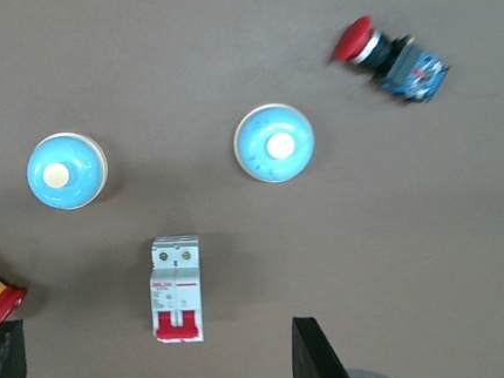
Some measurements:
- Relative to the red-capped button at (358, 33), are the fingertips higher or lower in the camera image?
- lower
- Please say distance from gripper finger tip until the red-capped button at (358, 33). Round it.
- ~28 centimeters
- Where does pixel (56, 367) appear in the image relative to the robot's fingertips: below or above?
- below
